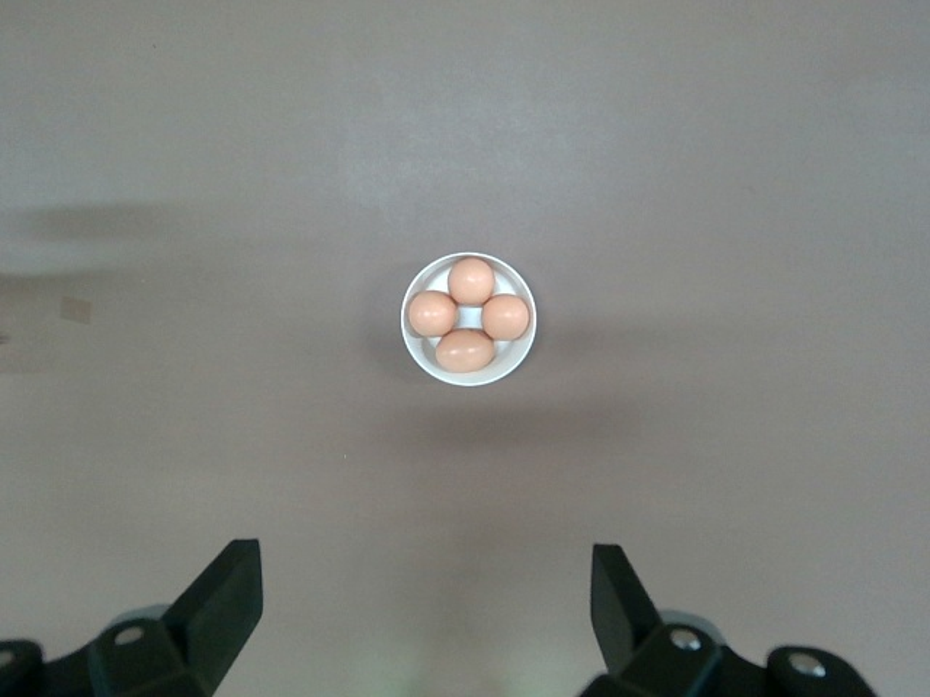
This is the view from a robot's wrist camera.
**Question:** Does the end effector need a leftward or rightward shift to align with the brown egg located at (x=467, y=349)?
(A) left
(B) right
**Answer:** (B)

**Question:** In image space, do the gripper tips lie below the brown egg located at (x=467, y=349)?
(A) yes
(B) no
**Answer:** (A)

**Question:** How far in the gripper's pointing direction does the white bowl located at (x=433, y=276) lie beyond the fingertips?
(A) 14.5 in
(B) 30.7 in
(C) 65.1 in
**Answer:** (A)

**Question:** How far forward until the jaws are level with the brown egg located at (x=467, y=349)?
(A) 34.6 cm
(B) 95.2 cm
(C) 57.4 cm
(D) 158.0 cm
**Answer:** (A)

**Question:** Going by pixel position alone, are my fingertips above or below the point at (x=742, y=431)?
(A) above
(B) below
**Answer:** (B)

